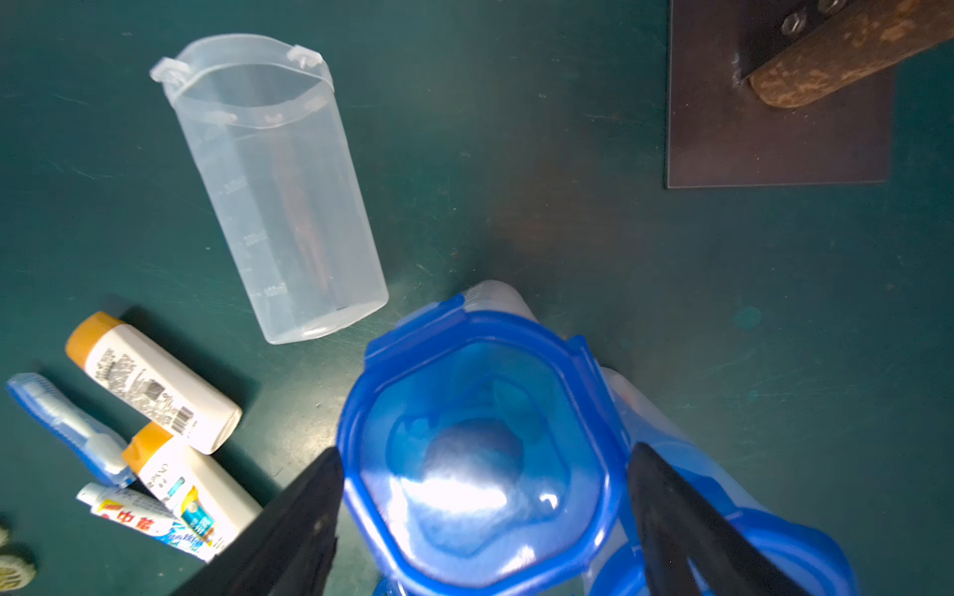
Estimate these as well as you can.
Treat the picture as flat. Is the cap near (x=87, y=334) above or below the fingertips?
The cap near (x=87, y=334) appears above the fingertips in the picture.
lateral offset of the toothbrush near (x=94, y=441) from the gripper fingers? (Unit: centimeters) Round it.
About 29 cm to the left, I think.
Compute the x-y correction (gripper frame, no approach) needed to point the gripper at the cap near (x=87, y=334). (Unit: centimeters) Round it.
Shift 27 cm to the left and 5 cm down.
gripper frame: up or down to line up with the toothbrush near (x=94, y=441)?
Shift down.
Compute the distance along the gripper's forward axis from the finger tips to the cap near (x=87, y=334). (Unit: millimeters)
125 mm forward.
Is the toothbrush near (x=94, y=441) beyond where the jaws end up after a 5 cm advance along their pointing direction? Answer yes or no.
Yes
